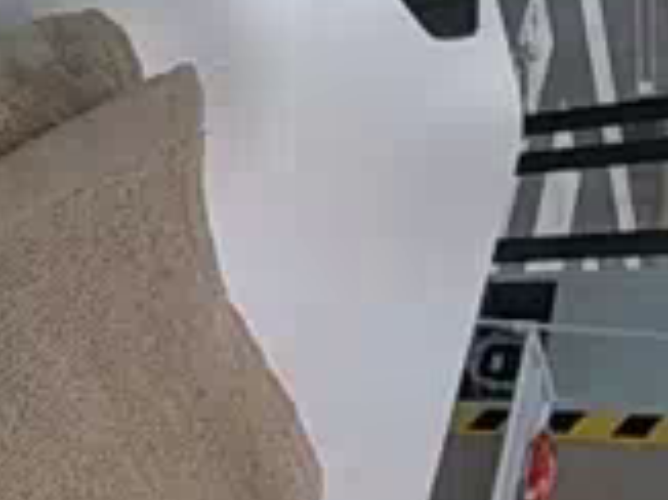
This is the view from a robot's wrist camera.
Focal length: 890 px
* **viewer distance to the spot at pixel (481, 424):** 243.1 centimetres
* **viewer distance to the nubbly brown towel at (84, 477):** 23.8 centimetres
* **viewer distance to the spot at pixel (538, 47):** 423.1 centimetres
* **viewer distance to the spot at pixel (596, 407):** 237.8 centimetres
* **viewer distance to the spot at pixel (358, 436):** 44.6 centimetres
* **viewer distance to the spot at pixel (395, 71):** 51.4 centimetres
